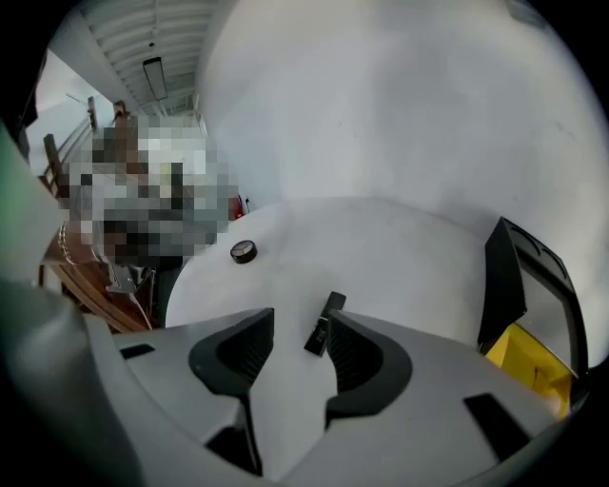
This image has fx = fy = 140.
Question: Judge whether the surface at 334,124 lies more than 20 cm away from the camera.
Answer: Yes.

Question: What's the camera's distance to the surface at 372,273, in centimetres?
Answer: 20.4 cm.

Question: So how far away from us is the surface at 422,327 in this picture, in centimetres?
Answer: 12.7 cm.

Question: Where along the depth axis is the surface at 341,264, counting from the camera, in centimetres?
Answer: 22.6 cm.

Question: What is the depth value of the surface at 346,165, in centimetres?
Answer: 45.3 cm.

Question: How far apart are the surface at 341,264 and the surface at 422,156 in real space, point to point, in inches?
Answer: 13.5 in.

